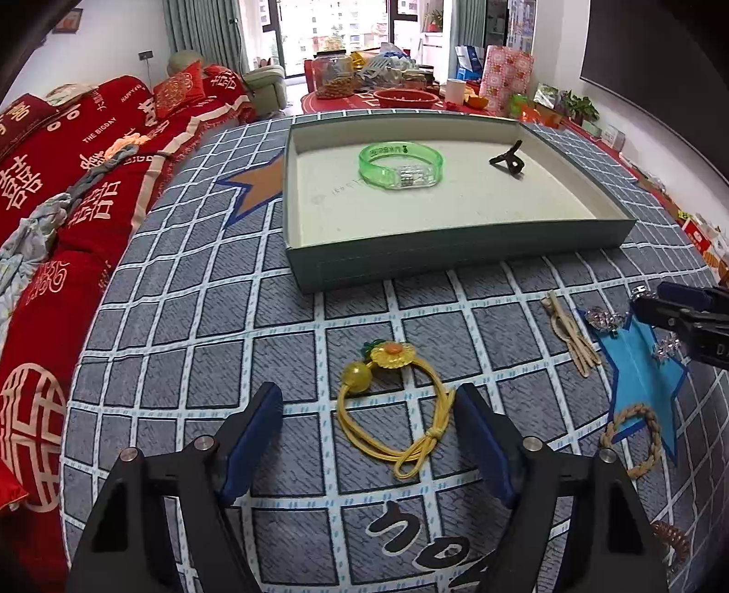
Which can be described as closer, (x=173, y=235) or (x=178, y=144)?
(x=173, y=235)

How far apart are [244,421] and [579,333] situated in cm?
18.0

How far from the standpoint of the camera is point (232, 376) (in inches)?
5.05

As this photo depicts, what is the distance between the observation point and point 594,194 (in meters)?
0.203

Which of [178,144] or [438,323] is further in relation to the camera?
[178,144]

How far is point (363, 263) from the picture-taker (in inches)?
5.74

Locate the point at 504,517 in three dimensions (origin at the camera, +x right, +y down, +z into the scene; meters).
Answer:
(0.060, 0.093, 0.081)

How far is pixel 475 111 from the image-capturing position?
795 millimetres

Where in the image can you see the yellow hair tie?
(393, 411)

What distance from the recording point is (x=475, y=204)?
0.668 feet

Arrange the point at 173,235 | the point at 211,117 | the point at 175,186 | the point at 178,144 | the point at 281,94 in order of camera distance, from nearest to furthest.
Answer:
the point at 173,235, the point at 175,186, the point at 178,144, the point at 211,117, the point at 281,94

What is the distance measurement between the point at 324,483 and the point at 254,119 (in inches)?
98.94

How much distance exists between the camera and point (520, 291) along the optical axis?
0.154 m

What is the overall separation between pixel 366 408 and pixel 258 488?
6.2 centimetres

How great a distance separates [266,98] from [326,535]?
8.429ft

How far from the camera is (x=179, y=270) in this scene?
0.180 metres

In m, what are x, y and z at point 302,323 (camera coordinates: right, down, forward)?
(-0.033, 0.014, 0.146)

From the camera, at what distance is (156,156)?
753 mm
